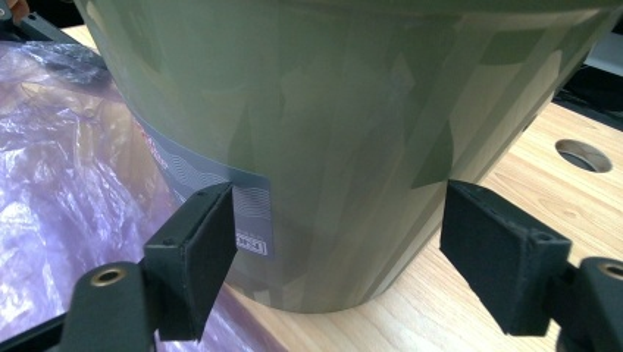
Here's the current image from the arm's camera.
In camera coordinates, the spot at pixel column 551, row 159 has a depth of 12 inches.
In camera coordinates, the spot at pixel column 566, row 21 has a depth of 3 inches.
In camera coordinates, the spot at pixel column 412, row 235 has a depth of 5 inches.
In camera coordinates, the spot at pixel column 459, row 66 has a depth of 3 inches.
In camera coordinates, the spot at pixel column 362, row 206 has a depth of 4 inches.
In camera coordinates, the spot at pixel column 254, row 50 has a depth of 3 inches.
